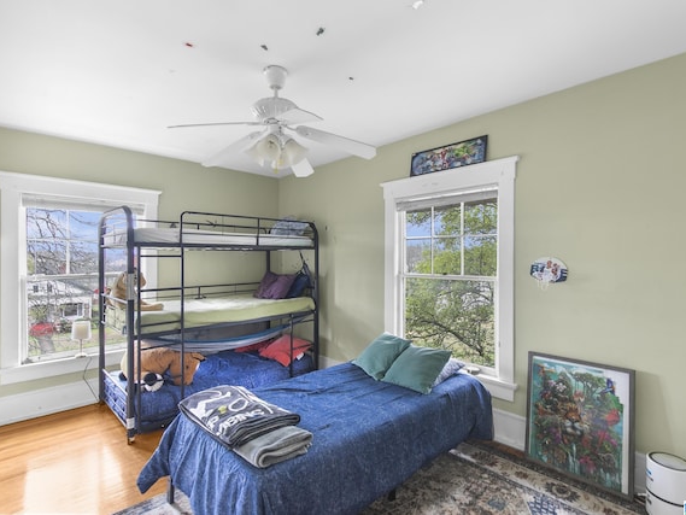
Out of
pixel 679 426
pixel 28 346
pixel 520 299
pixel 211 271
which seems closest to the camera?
pixel 679 426

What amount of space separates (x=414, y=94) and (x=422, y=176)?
0.88m

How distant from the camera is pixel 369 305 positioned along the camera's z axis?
3.74 metres

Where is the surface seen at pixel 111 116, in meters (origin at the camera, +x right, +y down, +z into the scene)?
(-1.78, -1.09, 2.76)

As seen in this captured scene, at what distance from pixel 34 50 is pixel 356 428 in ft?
8.68

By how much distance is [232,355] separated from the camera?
4013 millimetres

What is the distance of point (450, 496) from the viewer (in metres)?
2.19

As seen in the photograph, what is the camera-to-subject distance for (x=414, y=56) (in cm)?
201

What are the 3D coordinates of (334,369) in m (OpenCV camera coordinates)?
(-0.07, 0.89, 2.90)

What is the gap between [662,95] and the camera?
2.12 m

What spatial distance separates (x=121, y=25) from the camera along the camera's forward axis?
1.71 meters

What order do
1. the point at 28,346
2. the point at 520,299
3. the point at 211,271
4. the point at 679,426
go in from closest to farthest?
1. the point at 679,426
2. the point at 520,299
3. the point at 28,346
4. the point at 211,271

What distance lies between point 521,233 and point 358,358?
1.59 meters

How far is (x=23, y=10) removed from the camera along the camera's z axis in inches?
62.8

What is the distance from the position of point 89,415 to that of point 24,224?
179cm

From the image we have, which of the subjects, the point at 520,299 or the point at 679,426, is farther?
the point at 520,299

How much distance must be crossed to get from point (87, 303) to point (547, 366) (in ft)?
13.2

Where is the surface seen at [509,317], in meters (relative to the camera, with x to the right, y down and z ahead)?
(1.23, 0.45, 2.73)

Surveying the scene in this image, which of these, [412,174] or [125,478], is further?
[412,174]

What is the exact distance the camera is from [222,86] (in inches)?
91.1

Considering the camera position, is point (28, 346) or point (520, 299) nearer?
point (520, 299)

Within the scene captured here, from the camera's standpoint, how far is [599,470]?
88.3 inches

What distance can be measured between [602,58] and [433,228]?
1634mm
